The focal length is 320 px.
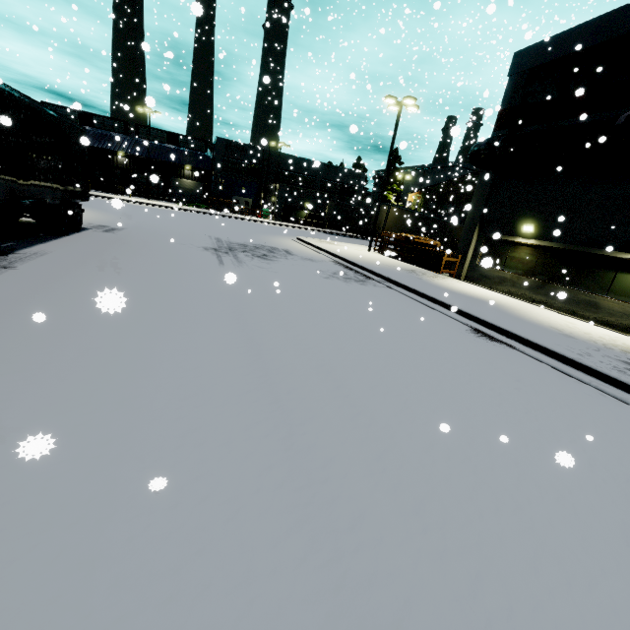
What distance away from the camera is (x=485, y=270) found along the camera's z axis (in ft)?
53.8

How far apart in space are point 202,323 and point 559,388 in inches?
269

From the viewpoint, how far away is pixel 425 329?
8078mm

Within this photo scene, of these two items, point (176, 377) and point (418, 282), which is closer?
point (176, 377)

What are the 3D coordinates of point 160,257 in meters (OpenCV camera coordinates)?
(-5.30, -1.98, 10.83)

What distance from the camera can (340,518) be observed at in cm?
258

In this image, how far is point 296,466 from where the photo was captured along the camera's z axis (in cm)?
302

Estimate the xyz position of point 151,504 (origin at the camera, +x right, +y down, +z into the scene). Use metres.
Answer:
(-1.26, 1.46, 2.42)

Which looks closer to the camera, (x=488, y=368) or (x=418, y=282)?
(x=488, y=368)

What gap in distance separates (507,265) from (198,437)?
16620mm

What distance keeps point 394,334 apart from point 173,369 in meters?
4.78

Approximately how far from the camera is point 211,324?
19.6 ft

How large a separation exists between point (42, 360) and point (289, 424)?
127 inches

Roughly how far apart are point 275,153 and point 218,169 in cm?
914

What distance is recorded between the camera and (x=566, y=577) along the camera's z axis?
7.97 feet

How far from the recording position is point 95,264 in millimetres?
8633

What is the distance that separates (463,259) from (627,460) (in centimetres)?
1495

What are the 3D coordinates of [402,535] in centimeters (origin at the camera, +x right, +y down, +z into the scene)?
(70, 176, 252)

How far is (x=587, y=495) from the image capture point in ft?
10.9

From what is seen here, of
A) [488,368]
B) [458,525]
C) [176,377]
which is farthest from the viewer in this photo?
[488,368]

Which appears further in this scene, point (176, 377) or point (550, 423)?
point (550, 423)

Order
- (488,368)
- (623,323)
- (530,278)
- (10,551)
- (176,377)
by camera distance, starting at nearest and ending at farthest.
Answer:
(10,551)
(176,377)
(488,368)
(623,323)
(530,278)

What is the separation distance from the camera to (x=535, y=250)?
1419cm
